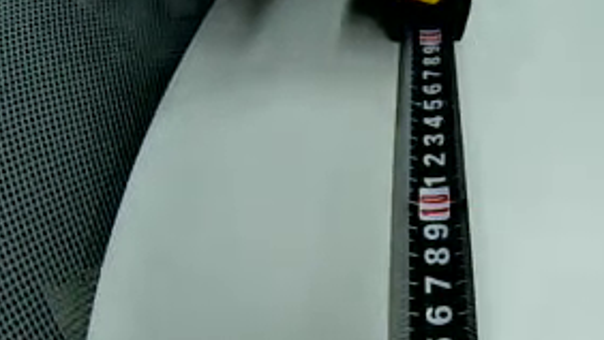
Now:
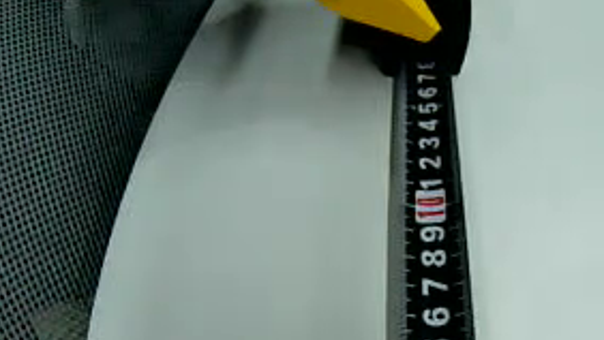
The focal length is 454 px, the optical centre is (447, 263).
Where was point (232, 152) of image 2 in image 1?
[245, 114]
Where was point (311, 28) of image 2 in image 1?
[323, 1]
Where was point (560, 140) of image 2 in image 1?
[556, 108]
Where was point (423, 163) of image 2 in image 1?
[427, 121]
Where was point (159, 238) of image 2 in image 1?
[172, 192]
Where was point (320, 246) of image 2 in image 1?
[328, 198]
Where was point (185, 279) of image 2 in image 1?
[196, 228]
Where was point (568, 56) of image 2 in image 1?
[566, 35]
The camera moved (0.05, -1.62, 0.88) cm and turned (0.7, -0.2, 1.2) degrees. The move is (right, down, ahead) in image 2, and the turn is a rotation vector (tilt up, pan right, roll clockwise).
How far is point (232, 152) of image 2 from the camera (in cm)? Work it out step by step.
In image 1: (245, 114)
Lens distortion: too large to triangulate
Depth ~ 18.4 cm
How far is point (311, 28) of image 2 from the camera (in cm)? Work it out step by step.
In image 1: (323, 1)
Lens distortion: too large to triangulate
Depth ~ 22.3 cm
